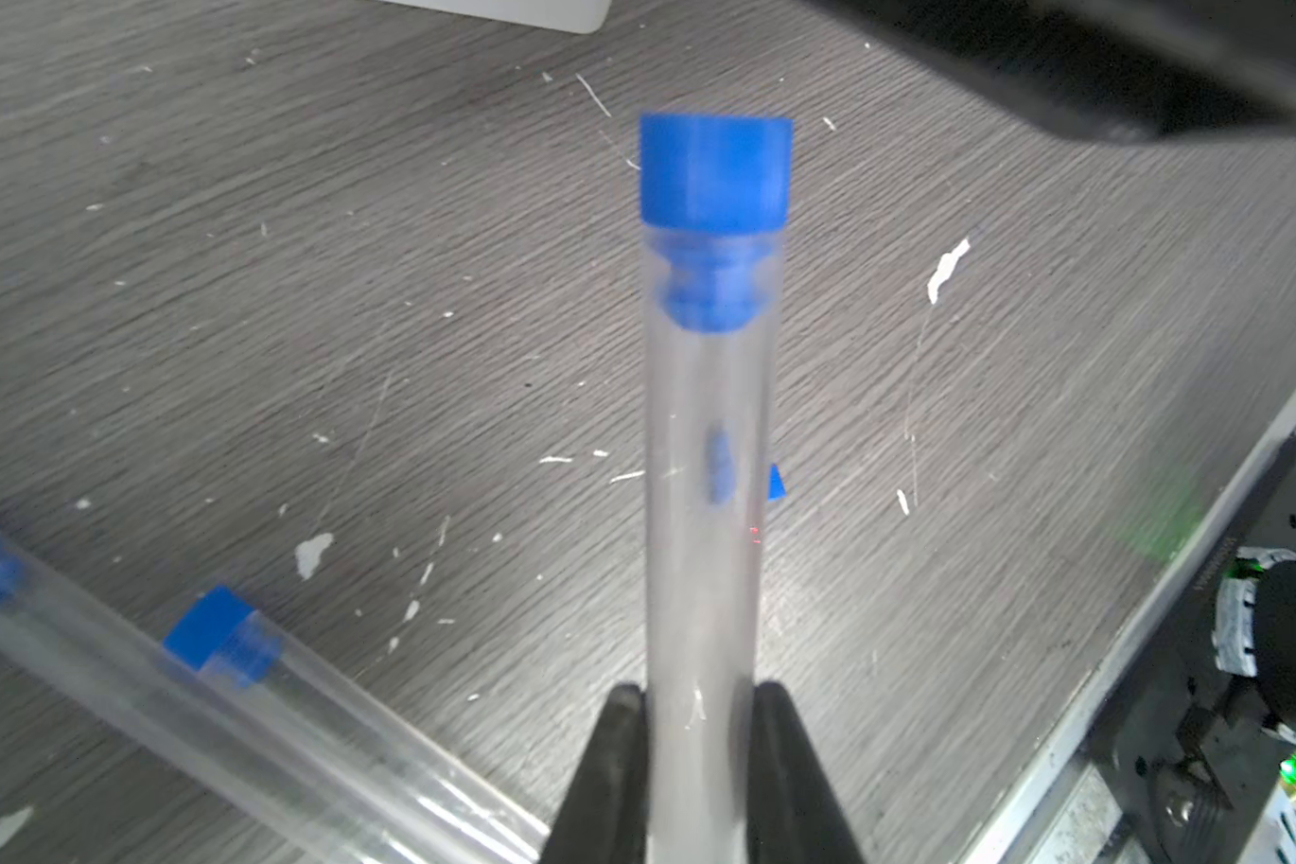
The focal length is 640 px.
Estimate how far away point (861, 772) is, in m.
0.207
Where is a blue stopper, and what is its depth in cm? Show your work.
Location: (212, 630)
Edges: (188, 610), (263, 675)
Span in the image = sqrt((263 - 188)^2 + (675 - 610)^2) = 99 px
Real span: about 2.2 cm
Distance from the camera = focal length * real span / span in the image = 640 * 2.2 / 99 = 14.2 cm
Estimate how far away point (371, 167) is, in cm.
18.7
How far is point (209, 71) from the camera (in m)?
0.176
